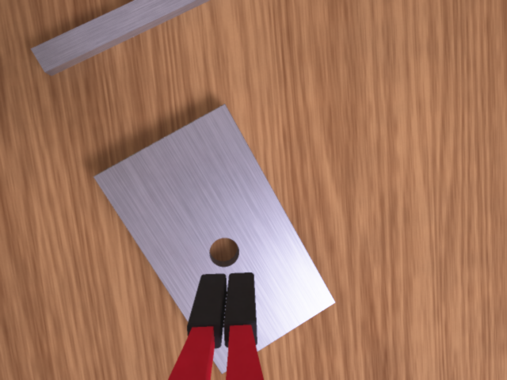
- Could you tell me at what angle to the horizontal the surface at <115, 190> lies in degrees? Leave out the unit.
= 0
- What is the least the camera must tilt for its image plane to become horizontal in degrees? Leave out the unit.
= 10
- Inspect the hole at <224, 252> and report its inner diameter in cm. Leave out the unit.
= 2.0
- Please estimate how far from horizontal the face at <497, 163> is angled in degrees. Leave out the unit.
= 0
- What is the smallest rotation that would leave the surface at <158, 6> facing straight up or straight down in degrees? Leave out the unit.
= 0
